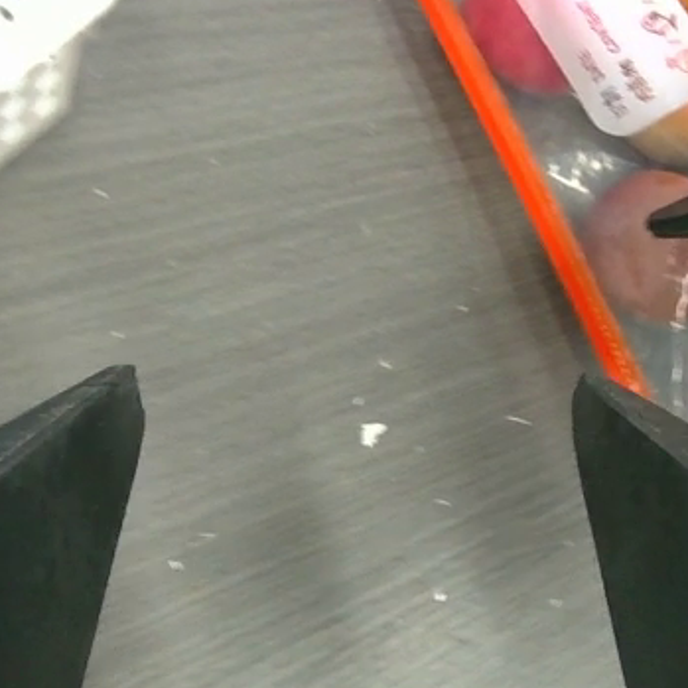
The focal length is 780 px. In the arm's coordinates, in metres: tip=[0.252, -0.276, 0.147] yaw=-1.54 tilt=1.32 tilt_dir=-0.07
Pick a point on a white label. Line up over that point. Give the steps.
White label: pixel (627, 46)
Where the gripper would land: (216, 494)
Offset right in the image ≈ 0.125 m
Offset up in the image ≈ 0.162 m
Image right, in the arm's axes = (cos(yaw), sin(yaw)) = (cos(-1.54), sin(-1.54)) = (0.031, -1.000)
Image up, in the arm's axes = (-sin(yaw), cos(yaw)) = (1.000, 0.031)
Move = offset right * image right + offset up * image up = 0.125 * (0.031, -1.000) + 0.162 * (1.000, 0.031) = (0.166, -0.120) m
Goal = tip + move = (0.252, -0.276) + (0.166, -0.120) = (0.418, -0.396) m
Distance to move = sqrt(0.166^2 + (-0.120)^2) = 0.205 m
Lined up already (within 0.02 m)? 0.205 >= 0.02, so no
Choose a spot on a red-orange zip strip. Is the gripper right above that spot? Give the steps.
Red-orange zip strip: pixel (478, 81)
Where the gripper would land: (216, 494)
Offset right in the image ≈ 0.087 m
Offset up in the image ≈ 0.169 m
Image right, in the arm's axes = (cos(yaw), sin(yaw)) = (cos(-1.54), sin(-1.54)) = (0.031, -1.000)
Image up, in the arm's axes = (-sin(yaw), cos(yaw)) = (1.000, 0.031)
Move = offset right * image right + offset up * image up = 0.087 * (0.031, -1.000) + 0.169 * (1.000, 0.031) = (0.172, -0.082) m
Goal = tip + move = (0.252, -0.276) + (0.172, -0.082) = (0.424, -0.358) m
Distance to move = sqrt(0.172^2 + (-0.082)^2) = 0.191 m
Lined up (within 0.02 m)? 0.191 >= 0.02, so no
